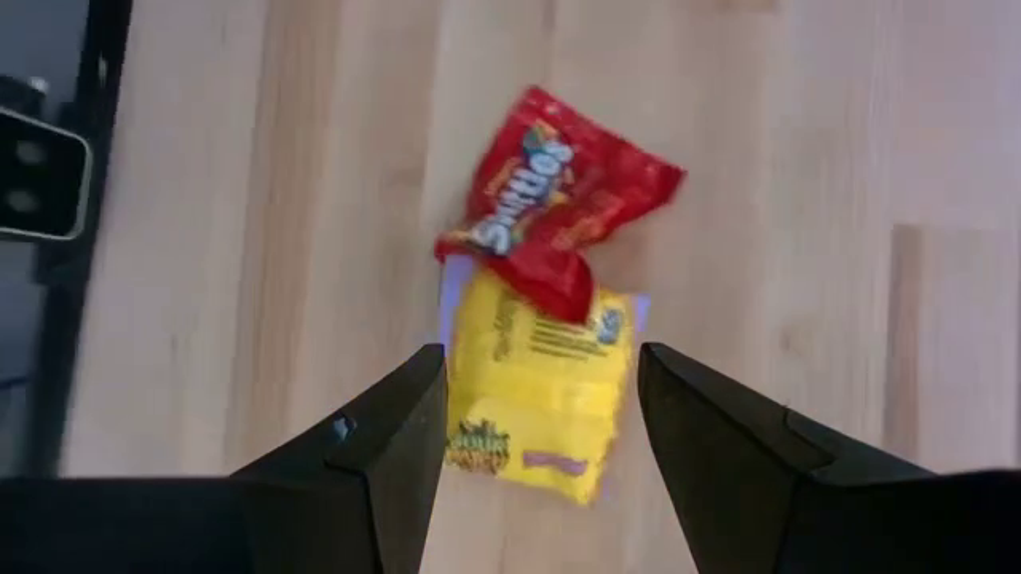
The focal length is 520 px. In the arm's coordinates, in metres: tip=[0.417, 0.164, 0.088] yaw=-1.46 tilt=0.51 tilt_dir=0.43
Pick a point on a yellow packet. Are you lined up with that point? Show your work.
Yellow packet: pixel (535, 383)
Going straight down, the gripper lands at: (574, 362)
Offset right in the image ≈ -0.014 m
Offset up in the image ≈ -0.008 m
Image right, in the arm's axes = (cos(yaw), sin(yaw)) = (cos(-1.46), sin(-1.46)) = (0.111, -0.994)
Image up, in the arm's axes = (-sin(yaw), cos(yaw)) = (0.994, 0.111)
Move = offset right × image right + offset up × image up = -0.014 × (0.111, -0.994) + (-0.008) × (0.994, 0.111) = (-0.010, 0.013) m
New position = tip + move = (0.417, 0.164) + (-0.010, 0.013) = (0.407, 0.177) m
Distance to move = √((-0.010)² + 0.013²) = 0.016 m
Lined up (within 0.02 m)? 0.016 < 0.02, so yes
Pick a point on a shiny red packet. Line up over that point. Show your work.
Shiny red packet: pixel (559, 198)
Going straight down, the gripper lands at: (574, 362)
Offset right in the image ≈ -0.006 m
Offset up in the image ≈ 0.058 m
Image right, in the arm's axes = (cos(yaw), sin(yaw)) = (cos(-1.46), sin(-1.46)) = (0.111, -0.994)
Image up, in the arm's axes = (-sin(yaw), cos(yaw)) = (0.994, 0.111)
Move = offset right × image right + offset up × image up = -0.006 × (0.111, -0.994) + 0.058 × (0.994, 0.111) = (0.057, 0.012) m
New position = tip + move = (0.417, 0.164) + (0.057, 0.012) = (0.474, 0.176) m
Distance to move = √(0.057² + 0.012²) = 0.058 m
Lined up to begin with (within 0.02 m)? 0.058 ≥ 0.02, so no
